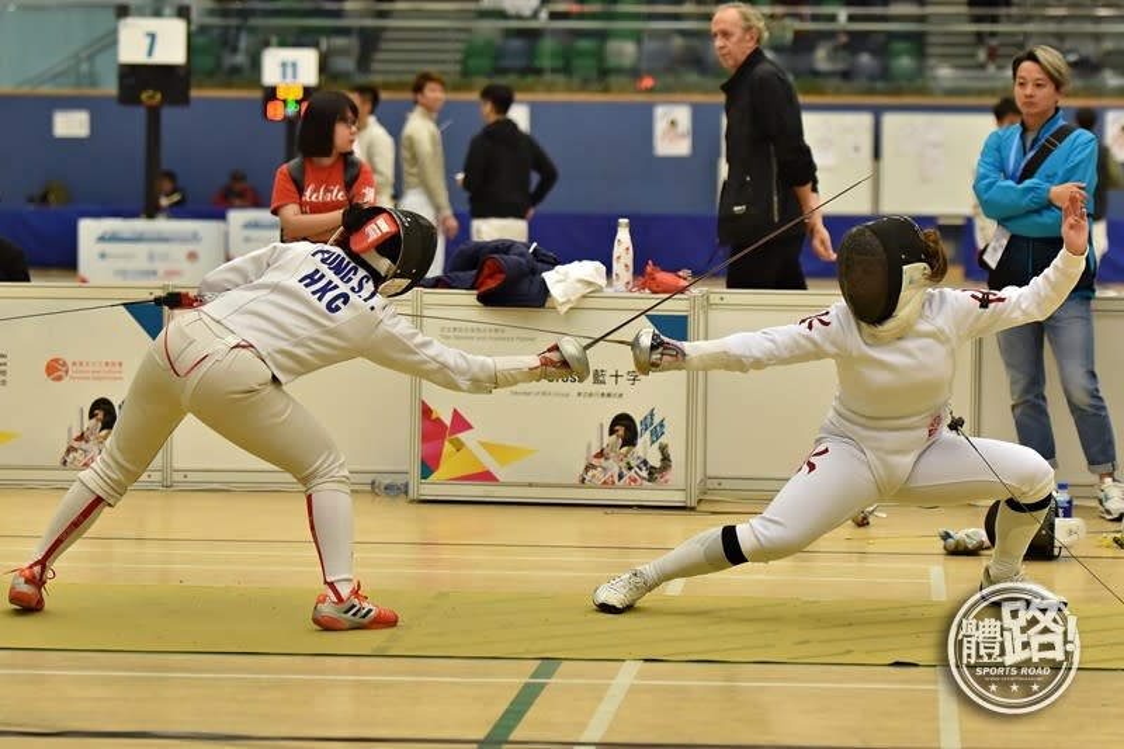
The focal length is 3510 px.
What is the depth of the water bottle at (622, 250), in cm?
1551.4
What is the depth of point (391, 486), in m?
15.658
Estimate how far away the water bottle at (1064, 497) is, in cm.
1384.5
